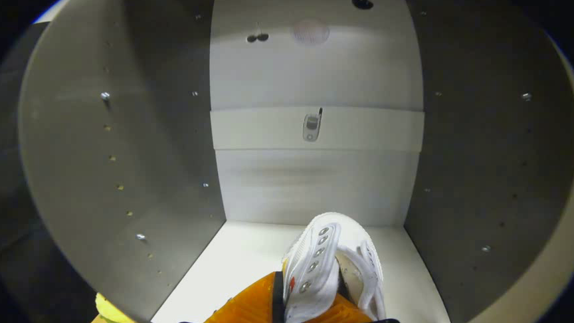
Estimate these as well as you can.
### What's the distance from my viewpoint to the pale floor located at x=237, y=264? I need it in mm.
About 264 millimetres from the camera.

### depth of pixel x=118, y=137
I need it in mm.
About 160 millimetres.

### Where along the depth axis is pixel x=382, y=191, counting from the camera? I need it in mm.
Roughly 322 millimetres.

